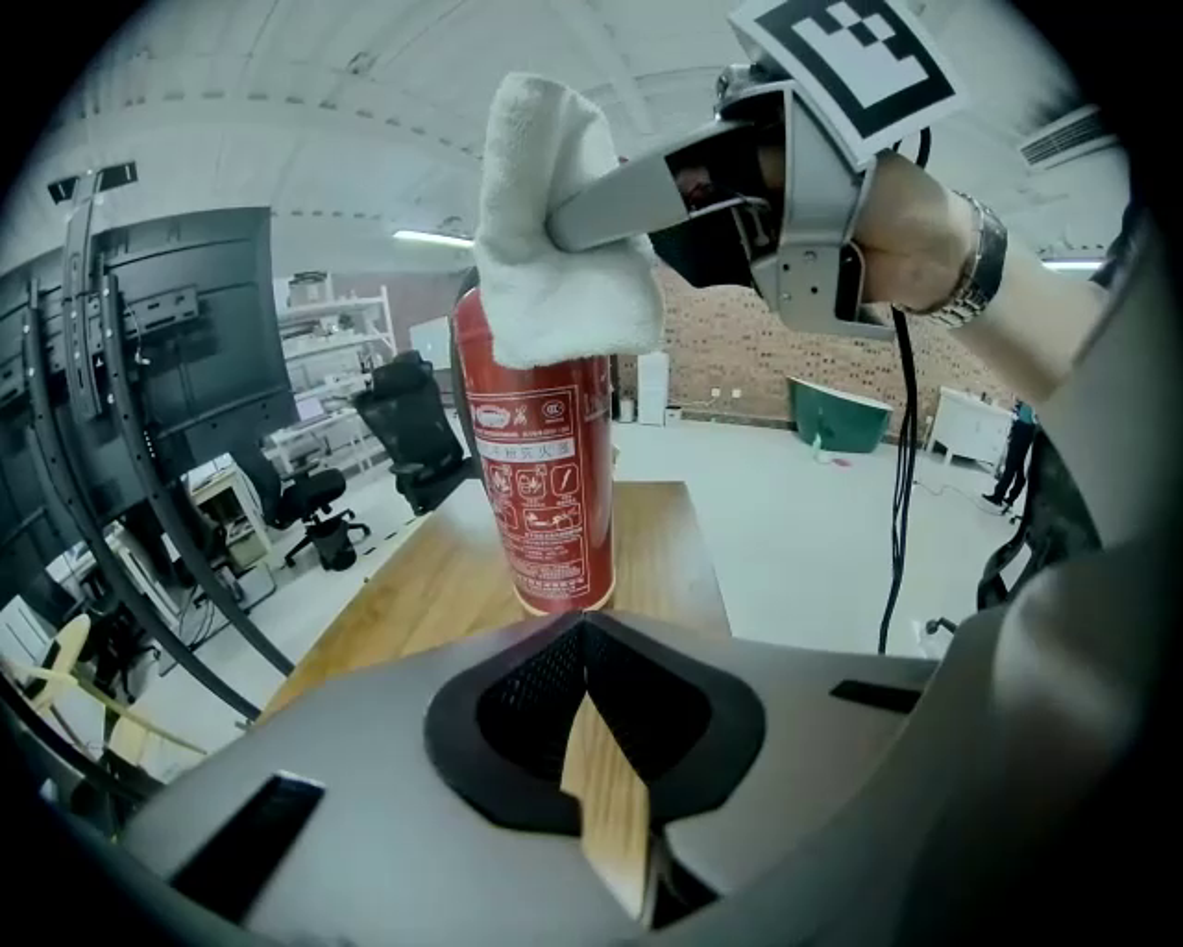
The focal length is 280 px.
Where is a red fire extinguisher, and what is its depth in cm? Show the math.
Pixel: (544, 485)
Edge pixels: (479, 456), (609, 438)
Apparent size = √((609 − 479)² + (456 − 438)²) = 131 px
Real size ≈ 10.9 cm
Depth = focal length × real size / apparent size = 280 × 10.9 / 131 = 23.3 cm
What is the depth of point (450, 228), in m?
2.599
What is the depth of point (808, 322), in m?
0.101
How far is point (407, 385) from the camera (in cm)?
140.2
